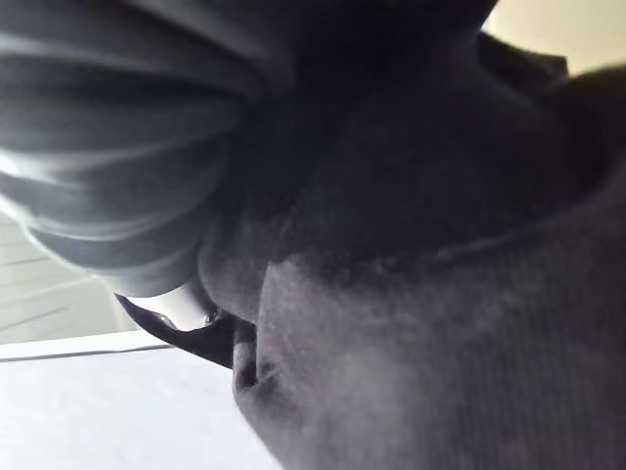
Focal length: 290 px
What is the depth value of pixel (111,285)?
Around 0.073 metres.
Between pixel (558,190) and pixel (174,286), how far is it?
It's about 0.082 metres.
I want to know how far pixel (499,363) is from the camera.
I'd estimate 0.042 metres.
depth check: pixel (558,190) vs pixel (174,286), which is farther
Pixel (174,286) is further away.
